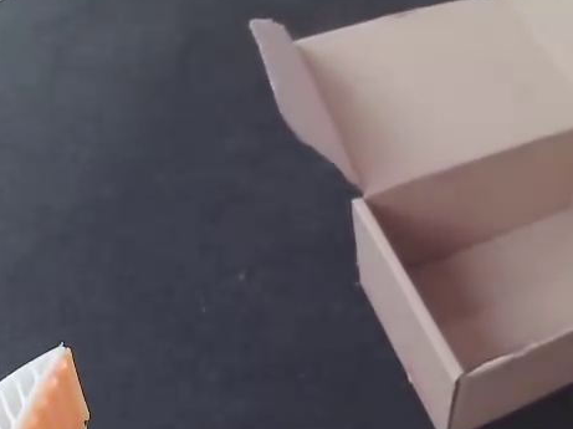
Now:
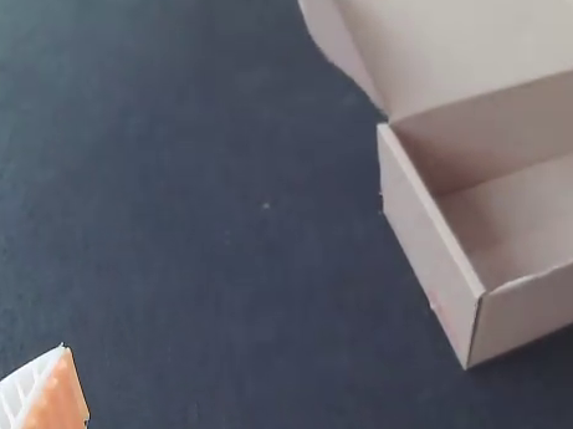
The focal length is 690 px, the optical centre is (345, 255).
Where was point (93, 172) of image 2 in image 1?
[69, 240]
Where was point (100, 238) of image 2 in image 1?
[76, 308]
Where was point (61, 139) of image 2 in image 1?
[36, 205]
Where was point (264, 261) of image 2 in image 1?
[240, 335]
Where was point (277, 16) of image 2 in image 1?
[252, 77]
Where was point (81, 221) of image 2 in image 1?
[57, 291]
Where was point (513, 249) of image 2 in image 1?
[492, 319]
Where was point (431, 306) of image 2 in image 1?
[409, 379]
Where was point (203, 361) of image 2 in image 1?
out of view
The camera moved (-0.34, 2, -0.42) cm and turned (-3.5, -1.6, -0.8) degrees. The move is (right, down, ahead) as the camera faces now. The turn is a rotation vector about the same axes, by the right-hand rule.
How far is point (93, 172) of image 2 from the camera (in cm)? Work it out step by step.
Same point in image 1: (69, 240)
Lens distortion: too large to triangulate
Estimated depth ~ 50.8 cm
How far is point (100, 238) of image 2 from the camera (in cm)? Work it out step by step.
Same point in image 1: (76, 308)
Lens distortion: too large to triangulate
Estimated depth ~ 47.2 cm
